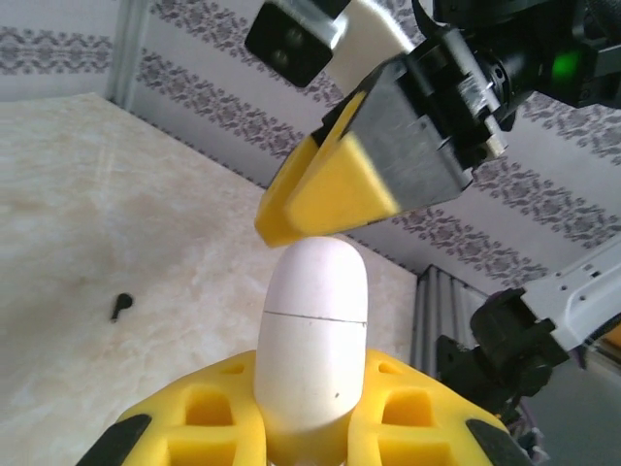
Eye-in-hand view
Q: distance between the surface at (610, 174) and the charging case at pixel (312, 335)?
733 millimeters
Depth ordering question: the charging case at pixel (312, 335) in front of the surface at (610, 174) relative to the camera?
yes
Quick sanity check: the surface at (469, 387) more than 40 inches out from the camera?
no
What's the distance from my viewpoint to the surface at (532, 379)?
387 millimeters
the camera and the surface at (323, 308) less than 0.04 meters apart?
no
